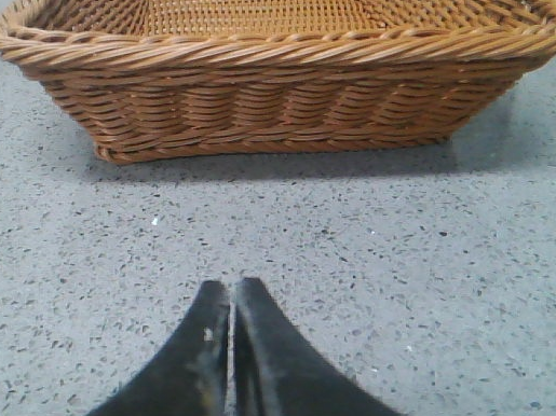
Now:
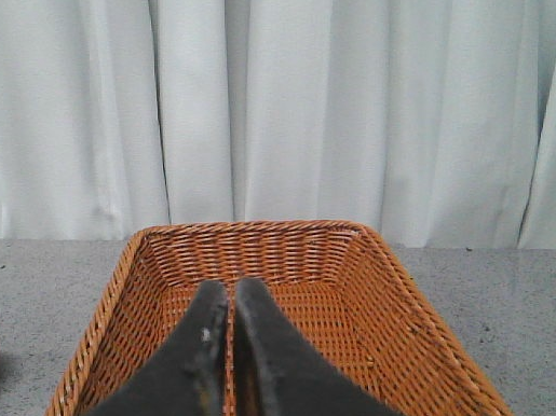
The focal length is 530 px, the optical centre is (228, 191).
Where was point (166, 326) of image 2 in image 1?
[153, 16]
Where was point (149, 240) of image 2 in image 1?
out of view
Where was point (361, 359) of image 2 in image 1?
[371, 29]
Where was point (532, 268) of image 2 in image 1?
out of view
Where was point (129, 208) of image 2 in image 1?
out of view
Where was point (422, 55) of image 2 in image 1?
out of view
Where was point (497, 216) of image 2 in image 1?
out of view
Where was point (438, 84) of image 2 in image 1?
out of view
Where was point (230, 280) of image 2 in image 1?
out of view
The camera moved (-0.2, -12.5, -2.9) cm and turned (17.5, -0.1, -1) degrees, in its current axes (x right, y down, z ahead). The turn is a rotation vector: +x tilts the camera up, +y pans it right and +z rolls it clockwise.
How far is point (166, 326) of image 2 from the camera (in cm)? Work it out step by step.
Match in image 1: (153, 16)
Lens distortion: small
With the camera's turn undone = (153, 16) rotated by (-17.5, 0.1, 1) degrees = (159, 183)
Shift in y = 183 - 326 = -143 px
Pixels from centre = 183 - 191 = -8 px
Depth = (focal length × move down - pixels from centre × move ahead) / shift = (530 × (-12.5) - (-8) × (-2.9)) / (-143) = (-6625 - 23.2) / (-143) = -6648.2 / (-143) = 46.5 cm
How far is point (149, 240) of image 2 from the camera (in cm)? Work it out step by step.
Match in image 1: out of view, so can't triangulate
Depth by eye ≈ 53.2 cm
